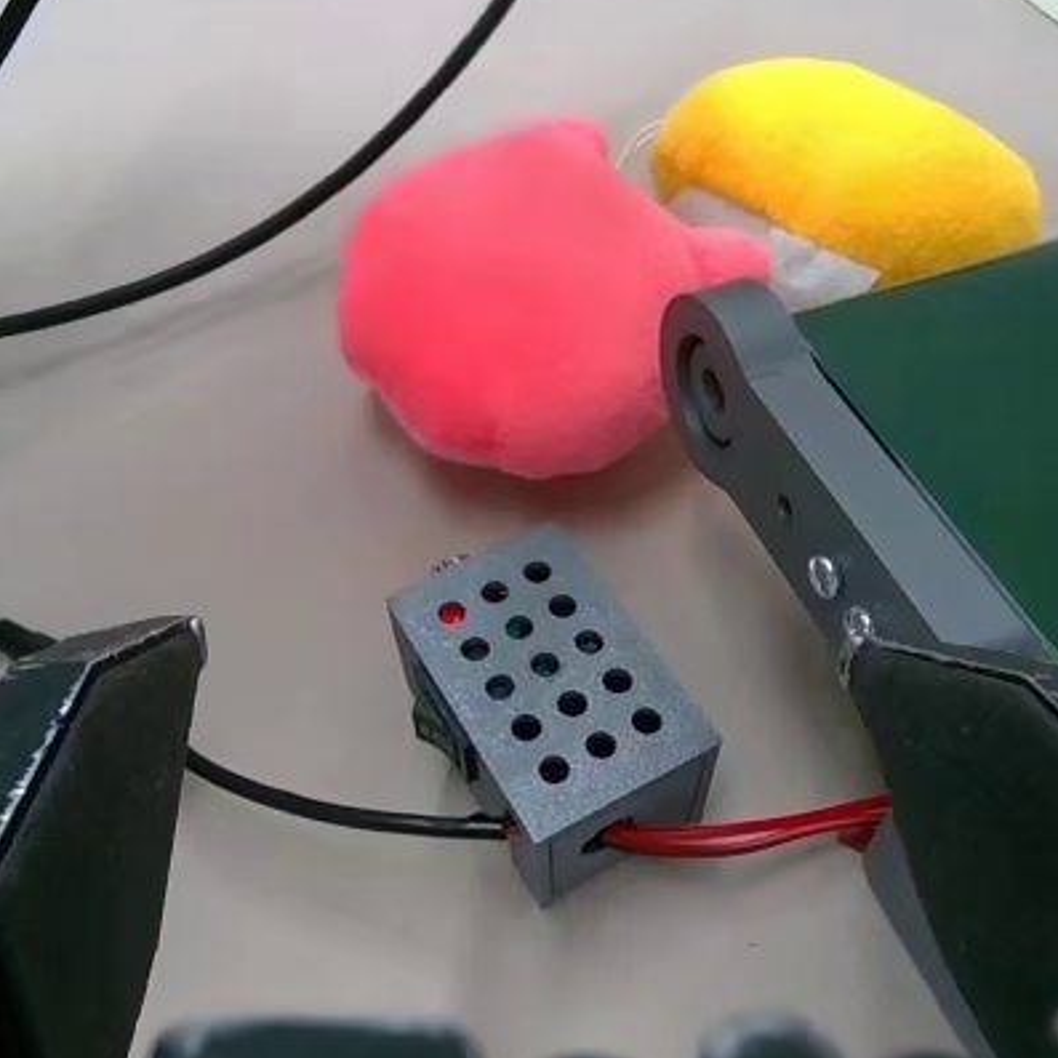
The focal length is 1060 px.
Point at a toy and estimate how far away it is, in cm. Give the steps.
Position in the image: (510, 273)
Opposite edges: (422, 443), (617, 170)
Size in pixels = √((617 - 422)² + (443 - 170)²) = 335 px
True size ≈ 7.8 cm
Distance = focal length × true size / size in pixels = 1060 × 7.8 / 335 = 24.7 cm
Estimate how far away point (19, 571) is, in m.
0.259
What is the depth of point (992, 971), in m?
0.079
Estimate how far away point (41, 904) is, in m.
0.063
